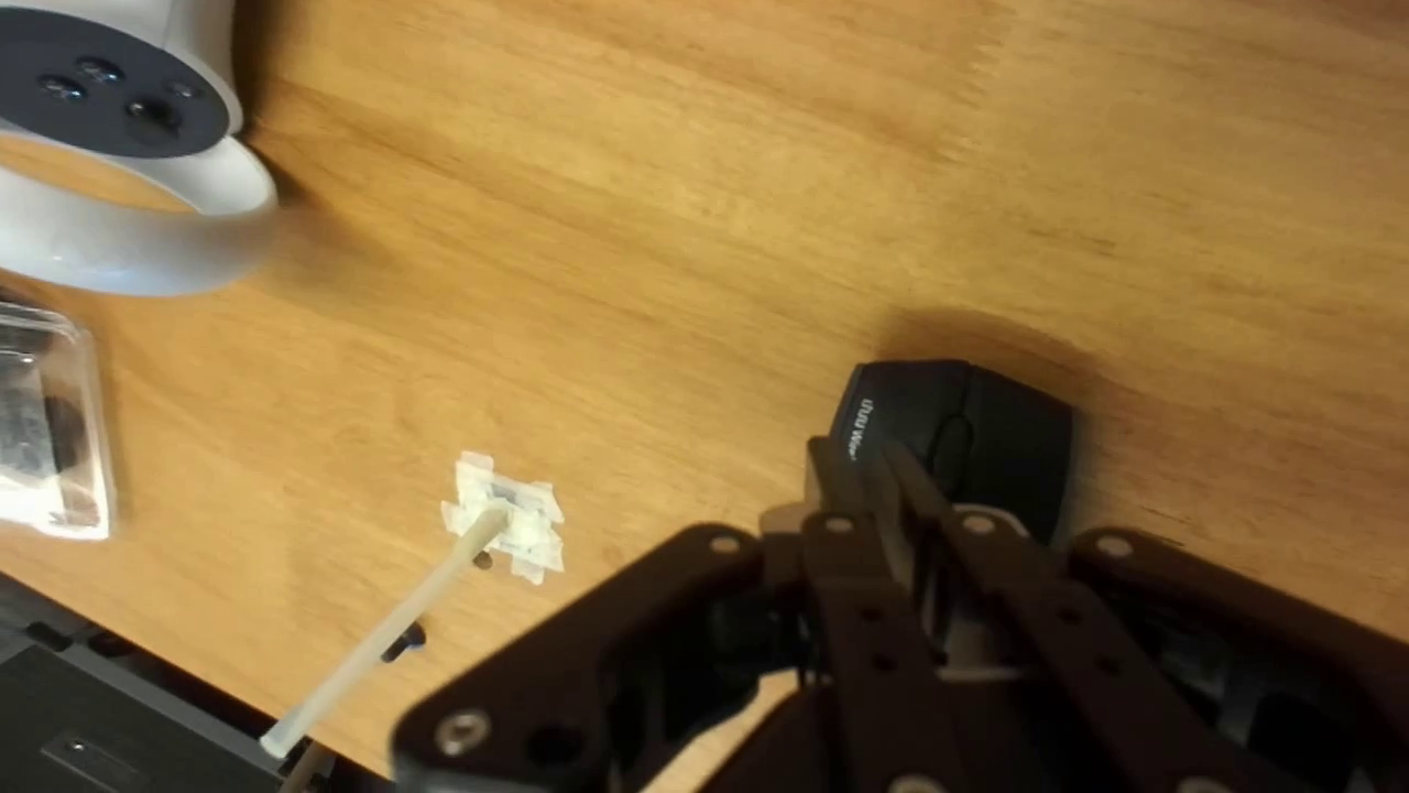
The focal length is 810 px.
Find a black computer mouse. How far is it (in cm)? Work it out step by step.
Position in the image: (981, 425)
Opposite edges: (849, 384), (1067, 478)
Size in pixels = sqrt((1067 - 849)**2 + (478 - 384)**2) = 237 px
Actual size ~ 5.5 cm
Depth = focal length * actual size / size in pixels = 810 * 5.5 / 237 = 18.8 cm
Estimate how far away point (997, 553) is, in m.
0.119
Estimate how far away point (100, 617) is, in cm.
40.1
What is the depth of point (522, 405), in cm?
25.9
